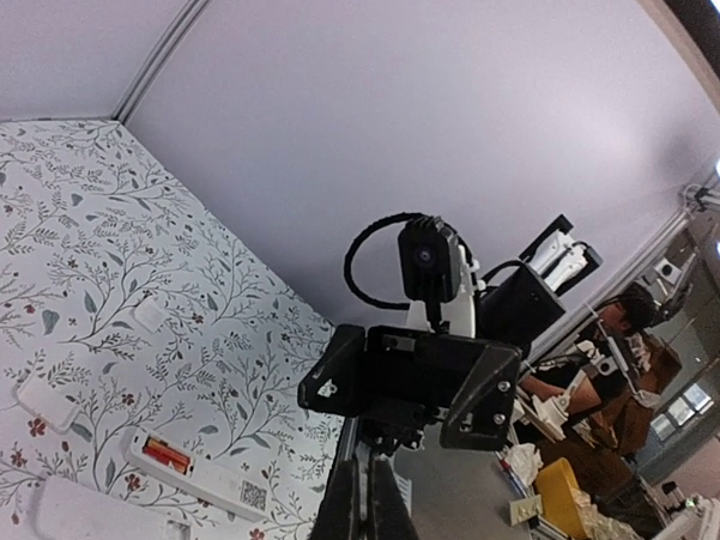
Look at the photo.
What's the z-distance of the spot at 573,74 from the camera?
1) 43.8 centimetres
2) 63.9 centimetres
2
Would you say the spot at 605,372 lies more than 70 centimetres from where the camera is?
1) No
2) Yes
2
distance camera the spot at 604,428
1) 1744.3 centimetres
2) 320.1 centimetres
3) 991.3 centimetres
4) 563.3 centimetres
2
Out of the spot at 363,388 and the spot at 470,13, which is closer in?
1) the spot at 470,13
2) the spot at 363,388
2
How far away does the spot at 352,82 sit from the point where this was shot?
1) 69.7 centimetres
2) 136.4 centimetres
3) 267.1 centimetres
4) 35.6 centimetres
1
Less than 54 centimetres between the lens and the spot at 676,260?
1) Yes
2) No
2
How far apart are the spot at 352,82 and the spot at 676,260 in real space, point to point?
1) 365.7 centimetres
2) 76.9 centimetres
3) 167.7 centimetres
2
